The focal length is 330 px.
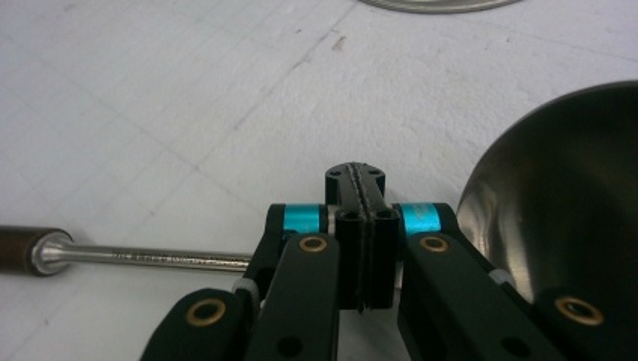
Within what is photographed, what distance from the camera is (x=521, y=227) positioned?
83mm

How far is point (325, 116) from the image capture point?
13.3cm

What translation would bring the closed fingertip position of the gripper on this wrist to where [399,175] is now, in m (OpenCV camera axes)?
(0.019, -0.008, 0.002)

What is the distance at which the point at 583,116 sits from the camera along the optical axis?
76mm

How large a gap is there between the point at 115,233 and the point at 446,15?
0.17m

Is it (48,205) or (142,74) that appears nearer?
(48,205)

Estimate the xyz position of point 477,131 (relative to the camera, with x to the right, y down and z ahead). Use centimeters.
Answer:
(5.7, -1.7, 11.7)

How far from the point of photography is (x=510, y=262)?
0.08 meters

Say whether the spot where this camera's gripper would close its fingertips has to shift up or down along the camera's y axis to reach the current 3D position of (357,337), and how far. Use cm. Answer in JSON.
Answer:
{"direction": "down", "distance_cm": 3.7}

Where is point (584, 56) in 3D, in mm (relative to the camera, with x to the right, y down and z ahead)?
(103, -48, 126)

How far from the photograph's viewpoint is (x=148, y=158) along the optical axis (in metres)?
0.14

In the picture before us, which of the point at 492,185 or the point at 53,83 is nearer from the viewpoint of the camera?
the point at 492,185

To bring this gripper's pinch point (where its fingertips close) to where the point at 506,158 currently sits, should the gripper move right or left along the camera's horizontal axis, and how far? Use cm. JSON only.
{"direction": "right", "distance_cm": 4.1}

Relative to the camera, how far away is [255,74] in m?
0.15

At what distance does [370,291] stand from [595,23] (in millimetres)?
148

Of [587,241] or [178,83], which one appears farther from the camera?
[178,83]

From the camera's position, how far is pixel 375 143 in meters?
0.12

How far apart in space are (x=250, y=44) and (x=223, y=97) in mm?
36

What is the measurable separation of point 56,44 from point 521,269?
26.5cm

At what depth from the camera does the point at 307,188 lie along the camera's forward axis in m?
0.12

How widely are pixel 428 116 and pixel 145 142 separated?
0.395 ft

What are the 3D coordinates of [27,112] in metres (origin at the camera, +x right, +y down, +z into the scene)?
(-0.152, -0.036, 0.170)

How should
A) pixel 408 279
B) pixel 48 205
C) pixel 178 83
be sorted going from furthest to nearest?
pixel 178 83
pixel 48 205
pixel 408 279

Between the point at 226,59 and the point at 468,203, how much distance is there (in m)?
0.13

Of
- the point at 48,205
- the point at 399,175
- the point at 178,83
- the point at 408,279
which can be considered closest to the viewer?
the point at 408,279

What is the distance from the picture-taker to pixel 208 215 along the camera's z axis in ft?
0.39

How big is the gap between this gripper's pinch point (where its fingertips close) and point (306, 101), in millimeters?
50
